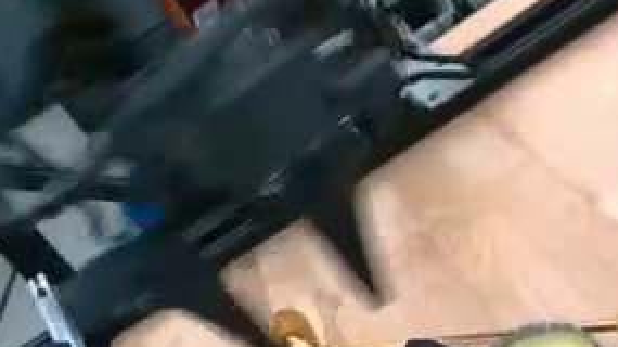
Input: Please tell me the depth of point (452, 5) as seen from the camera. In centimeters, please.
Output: 236.0 cm, roughly.
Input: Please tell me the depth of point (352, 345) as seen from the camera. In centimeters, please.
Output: 50.7 cm, roughly.
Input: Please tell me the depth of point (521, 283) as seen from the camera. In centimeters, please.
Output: 47.6 cm, roughly.
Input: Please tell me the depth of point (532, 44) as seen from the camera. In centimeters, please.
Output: 69.1 cm, roughly.
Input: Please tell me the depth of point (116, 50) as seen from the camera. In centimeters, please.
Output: 27.0 cm, roughly.
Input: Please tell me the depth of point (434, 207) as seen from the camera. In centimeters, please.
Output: 59.7 cm, roughly.
